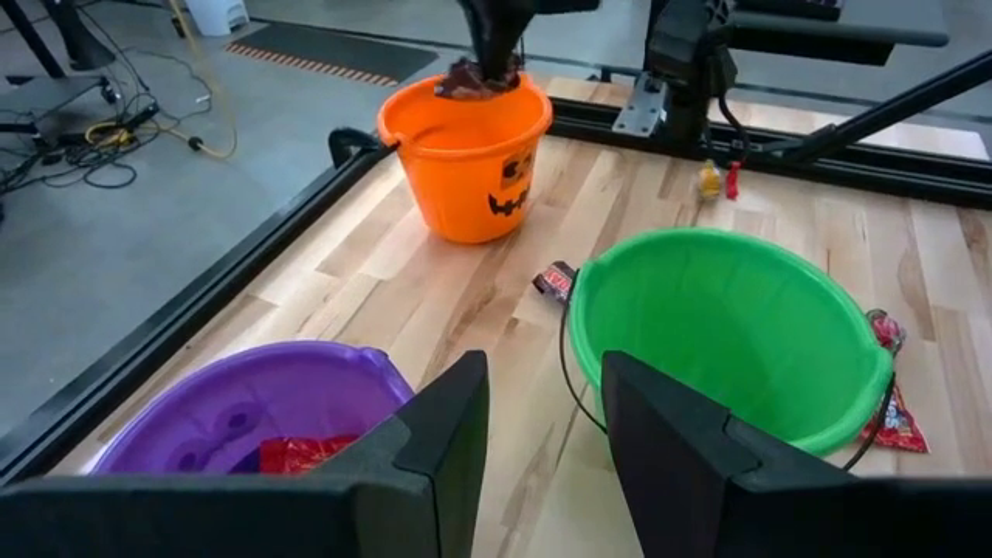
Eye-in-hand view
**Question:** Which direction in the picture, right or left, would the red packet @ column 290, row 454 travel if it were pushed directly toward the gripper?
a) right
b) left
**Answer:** a

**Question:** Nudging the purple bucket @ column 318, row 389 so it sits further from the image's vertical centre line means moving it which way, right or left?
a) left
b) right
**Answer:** a

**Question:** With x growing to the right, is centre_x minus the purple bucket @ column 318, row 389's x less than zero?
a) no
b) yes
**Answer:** a

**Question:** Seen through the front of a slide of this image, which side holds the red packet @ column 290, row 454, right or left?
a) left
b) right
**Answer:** a

